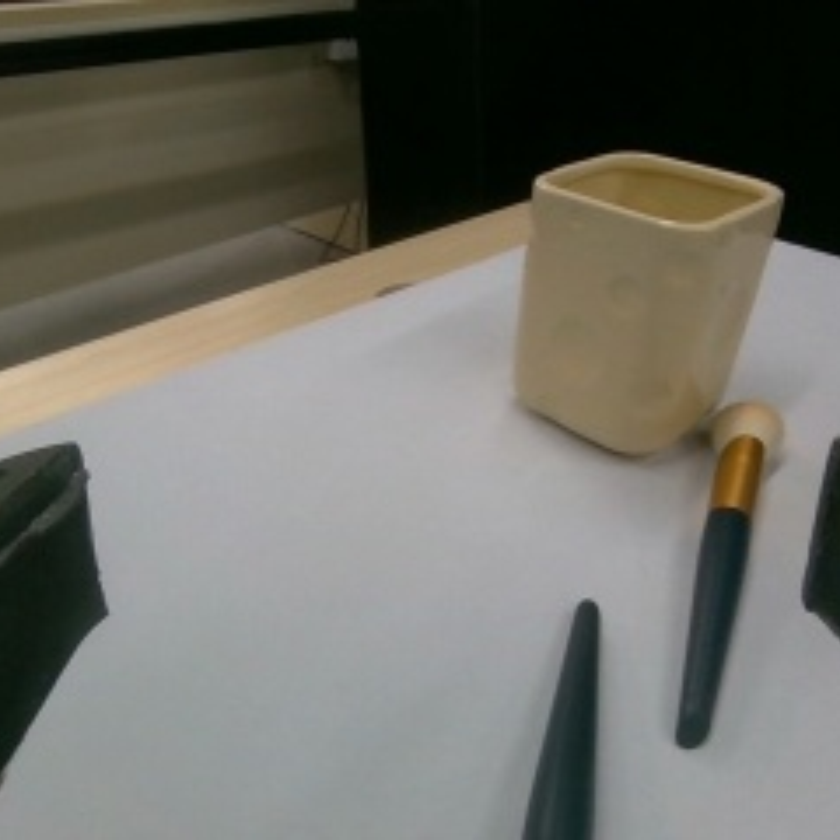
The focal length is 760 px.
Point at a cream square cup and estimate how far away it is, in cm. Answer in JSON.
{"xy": [656, 225], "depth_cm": 27.6}
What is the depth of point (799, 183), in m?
0.873
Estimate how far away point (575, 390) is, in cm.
33.1
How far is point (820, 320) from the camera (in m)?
0.449
